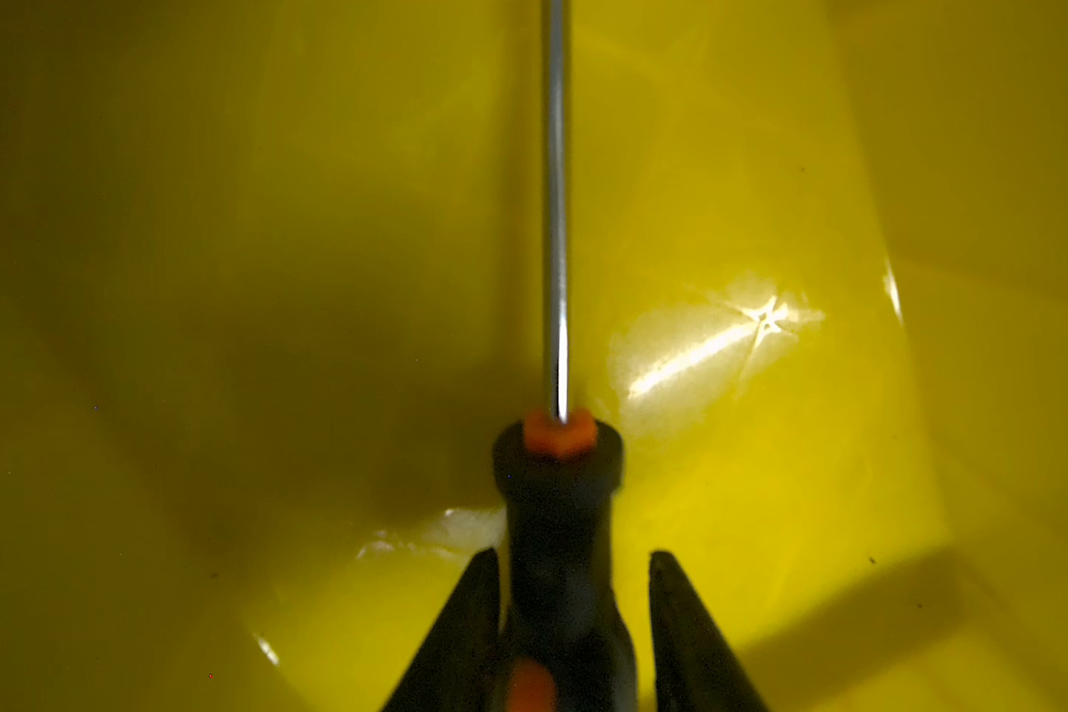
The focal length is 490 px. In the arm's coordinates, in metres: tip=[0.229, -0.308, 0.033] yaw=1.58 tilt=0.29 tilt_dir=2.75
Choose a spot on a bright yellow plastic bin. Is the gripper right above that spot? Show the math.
Bright yellow plastic bin: pixel (936, 166)
Going straight down, the gripper lands at: (577, 595)
Gap right in the picture ≈ 0.061 m
Gap up in the picture ≈ 0.074 m
Picture right, in the arm's axes = (cos(yaw), sin(yaw)) = (cos(1.58), sin(1.58)) = (-0.009, 1.000)
Picture up, in the arm's axes = (-sin(yaw), cos(yaw)) = (-1.000, -0.009)
Move = gap right · picture right + gap up · picture up = 0.061 · (-0.009, 1.000) + 0.074 · (-1.000, -0.009) = (-0.075, 0.060) m
Goal = tip + move = (0.229, -0.308) + (-0.075, 0.060) = (0.154, -0.248) m
Distance to move = √((-0.075)² + 0.060²) = 0.096 m
Lined up (within 0.02 m)? 0.096 ≥ 0.02, so no
